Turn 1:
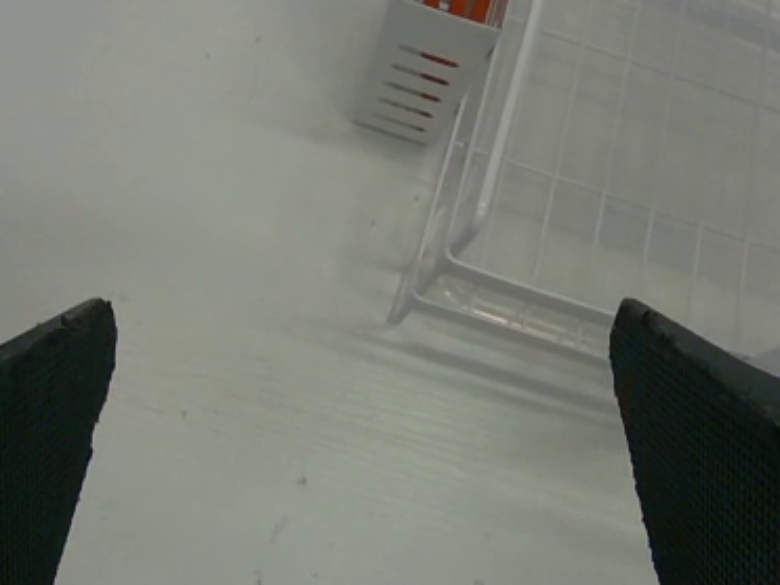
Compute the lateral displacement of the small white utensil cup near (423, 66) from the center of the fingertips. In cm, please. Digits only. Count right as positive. +2.1
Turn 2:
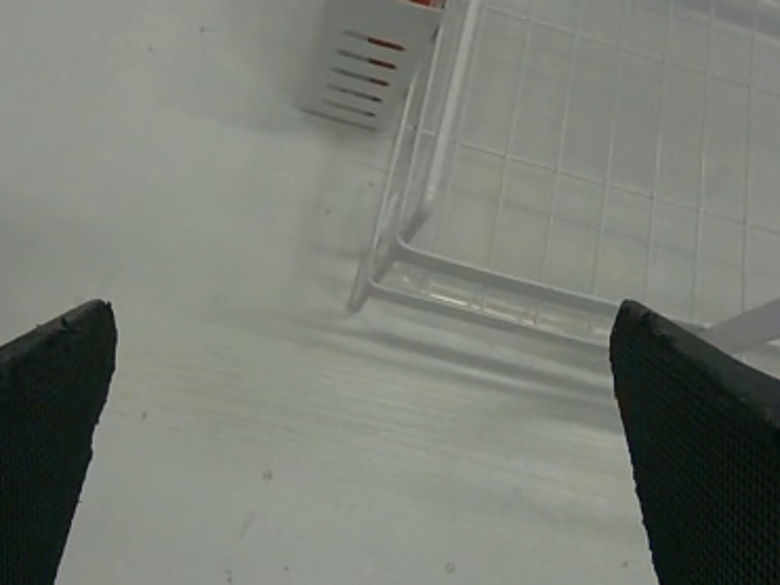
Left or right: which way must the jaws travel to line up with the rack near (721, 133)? right
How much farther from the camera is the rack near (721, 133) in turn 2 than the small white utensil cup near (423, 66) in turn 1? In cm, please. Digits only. 12.0
